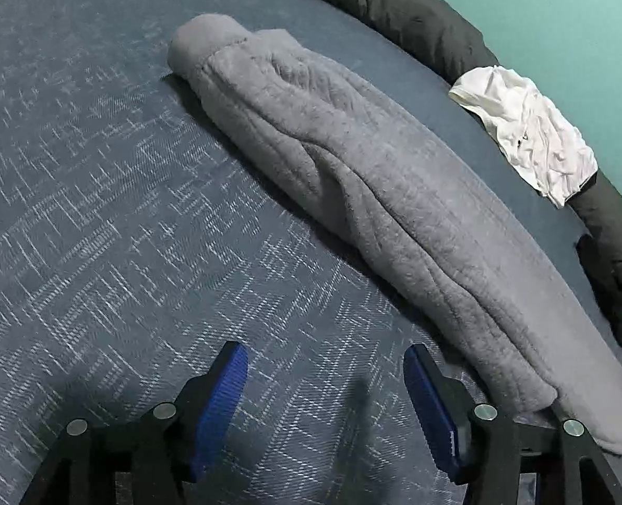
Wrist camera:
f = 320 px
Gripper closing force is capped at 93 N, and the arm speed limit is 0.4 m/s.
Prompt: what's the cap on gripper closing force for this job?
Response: The gripper closing force is capped at 93 N.

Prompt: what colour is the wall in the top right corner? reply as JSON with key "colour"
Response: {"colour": "green"}

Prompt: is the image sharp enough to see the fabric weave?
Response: yes, weave clearly visible

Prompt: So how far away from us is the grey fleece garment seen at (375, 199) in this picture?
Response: 16 cm.

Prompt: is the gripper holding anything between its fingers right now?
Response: No, there's nothing gripped between the fingers.

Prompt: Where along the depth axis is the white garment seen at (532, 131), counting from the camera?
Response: 61 cm.

